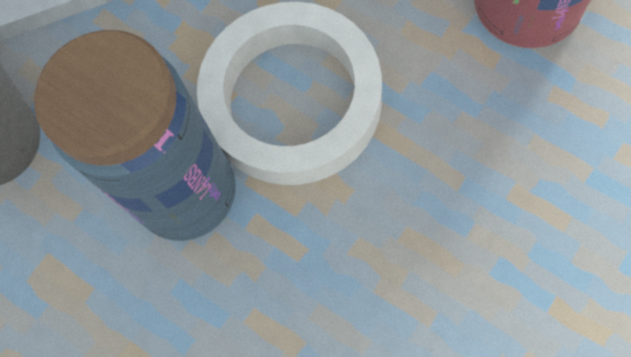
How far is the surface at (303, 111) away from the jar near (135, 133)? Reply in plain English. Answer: From the surface at (303, 111) to the jar near (135, 133) it is 0.170 metres.
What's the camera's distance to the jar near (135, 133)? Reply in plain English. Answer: The camera sees the jar near (135, 133) at a depth of 0.302 metres.
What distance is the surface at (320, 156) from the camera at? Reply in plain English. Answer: The camera is separated from the surface at (320, 156) by 0.424 metres.
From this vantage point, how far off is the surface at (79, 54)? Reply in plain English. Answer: The distance from the camera to the surface at (79, 54) comes out to 0.315 metres.
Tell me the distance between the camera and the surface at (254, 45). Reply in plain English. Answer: The depth of the surface at (254, 45) is 0.460 metres.
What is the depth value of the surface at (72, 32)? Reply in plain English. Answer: The estimated depth of the surface at (72, 32) from the camera is 0.487 metres.
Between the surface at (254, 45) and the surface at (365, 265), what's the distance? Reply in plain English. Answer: The distance separating the surface at (254, 45) and the surface at (365, 265) is roughly 0.147 metres.
